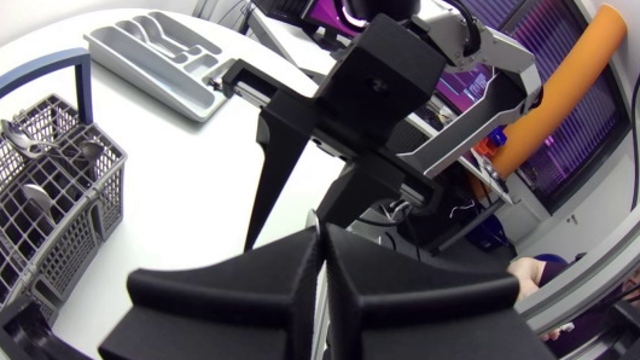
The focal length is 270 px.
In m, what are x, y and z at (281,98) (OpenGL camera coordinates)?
(-0.021, 0.045, -0.145)

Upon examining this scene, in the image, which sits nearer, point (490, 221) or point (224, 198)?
point (224, 198)

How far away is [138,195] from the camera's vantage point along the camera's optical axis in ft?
1.06

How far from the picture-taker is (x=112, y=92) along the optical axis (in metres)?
0.39

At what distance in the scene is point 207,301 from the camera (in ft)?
0.13

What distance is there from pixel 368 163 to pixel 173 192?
322mm

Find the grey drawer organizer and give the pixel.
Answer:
(161,52)

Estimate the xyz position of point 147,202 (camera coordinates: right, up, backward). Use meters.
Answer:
(-0.238, -0.035, -0.326)

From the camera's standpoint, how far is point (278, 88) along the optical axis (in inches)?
6.09

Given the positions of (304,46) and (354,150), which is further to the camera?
(304,46)

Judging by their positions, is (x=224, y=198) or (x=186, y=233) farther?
(x=224, y=198)

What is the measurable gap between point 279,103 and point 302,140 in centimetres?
2.5

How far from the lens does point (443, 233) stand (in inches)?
69.58

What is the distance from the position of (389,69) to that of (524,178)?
3099 mm

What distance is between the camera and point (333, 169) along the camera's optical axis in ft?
2.06

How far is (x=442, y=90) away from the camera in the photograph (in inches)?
67.08

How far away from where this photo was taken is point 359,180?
0.478 feet

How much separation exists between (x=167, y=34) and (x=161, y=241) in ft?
1.97
